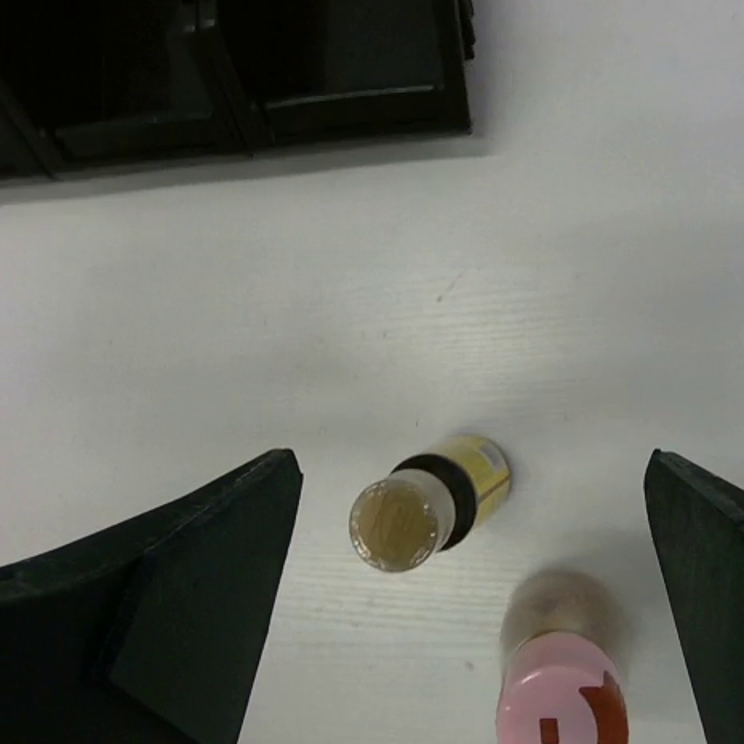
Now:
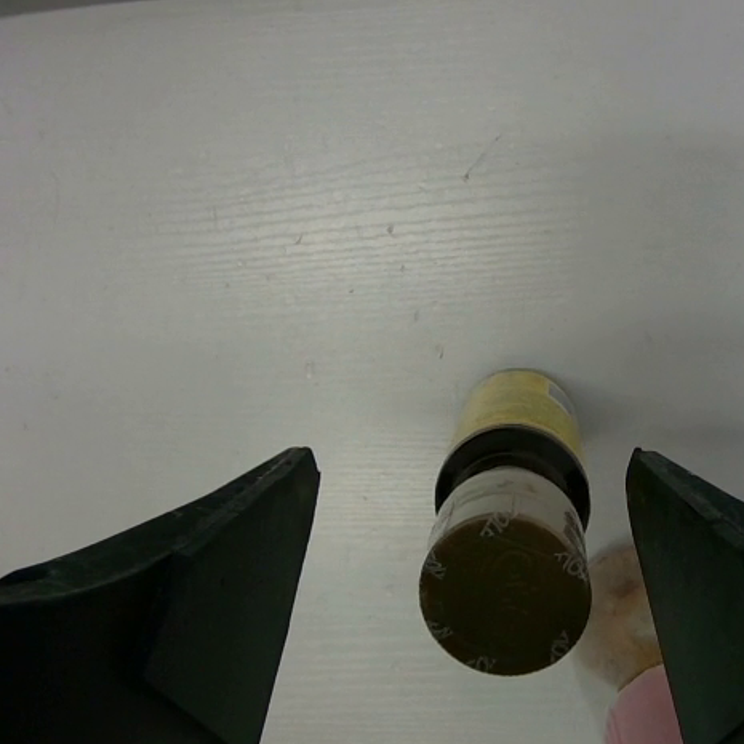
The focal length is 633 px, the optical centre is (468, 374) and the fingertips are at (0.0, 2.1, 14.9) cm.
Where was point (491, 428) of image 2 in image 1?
[422, 455]
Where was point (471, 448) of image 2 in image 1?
[408, 462]
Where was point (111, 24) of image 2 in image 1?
[207, 197]
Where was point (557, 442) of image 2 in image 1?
[464, 472]
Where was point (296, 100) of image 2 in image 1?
[326, 245]
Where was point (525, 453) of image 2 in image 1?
[439, 470]
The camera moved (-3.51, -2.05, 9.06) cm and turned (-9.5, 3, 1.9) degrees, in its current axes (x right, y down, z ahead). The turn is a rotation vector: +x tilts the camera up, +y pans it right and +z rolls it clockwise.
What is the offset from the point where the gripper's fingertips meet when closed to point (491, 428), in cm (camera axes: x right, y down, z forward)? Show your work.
Match in image 1: (422, 455)
Lens distortion: small
With the camera's turn undone = (422, 455) rotated by (9.5, -3, -1.9) degrees = (390, 352)
Disparity in x = 390 − 491 = -101 px
Pixels from centre = 390 − 468 = -78 px
Depth = (focal length × move right − pixels from centre × move ahead) / disparity = (633 × (-3.51) − (-78) × 9.06) / (-101) = (-2221.83 − (-706.68)) / (-101) = -1515.15 / (-101) = 15.0 cm
Right of the camera = (x − centre x) × depth / focal length = (491 − 468) × 15.0 / 633 = 0.5 cm
Down from the camera = (y − centre y) × depth / focal length = (428 − 374) × 15.0 / 633 = 1.3 cm
From the fingertips = (right, down, depth) − fingertips = (0.5, 1.3, 15.0) − (0.0, 2.1, 14.9) = (0.5, -0.8, 0.1) cm
Would the fingertips close on that exact spot? maybe
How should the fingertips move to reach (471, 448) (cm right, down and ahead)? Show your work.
Match in image 1: (408, 462)
Lens distortion: small
With the camera's turn undone = (408, 462) rotated by (9.5, -3, -1.9) degrees = (376, 359)
Disparity in x = 376 − 471 = -95 px
Pixels from centre = 376 − 468 = -92 px
Depth = (focal length × move right − pixels from centre × move ahead) / disparity = (633 × (-3.51) − (-92) × 9.06) / (-95) = (-2221.83 − (-833.52)) / (-95) = -1388.31 / (-95) = 14.6 cm
Right of the camera = (x − centre x) × depth / focal length = (471 − 468) × 14.6 / 633 = 0.1 cm
Down from the camera = (y − centre y) × depth / focal length = (448 − 374) × 14.6 / 633 = 1.7 cm
From the fingertips = (right, down, depth) − fingertips = (0.1, 1.7, 14.6) − (0.0, 2.1, 14.9) = (0.1, -0.4, -0.3) cm
Would the fingertips close on that exact spot? yes
